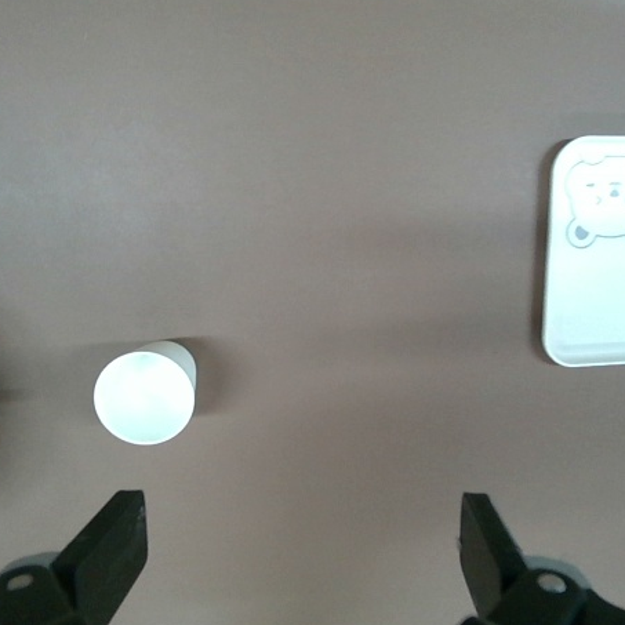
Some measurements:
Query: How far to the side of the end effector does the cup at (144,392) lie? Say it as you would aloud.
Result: Left by fourteen centimetres.
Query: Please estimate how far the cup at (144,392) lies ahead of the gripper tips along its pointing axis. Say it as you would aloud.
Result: Twenty-five centimetres.
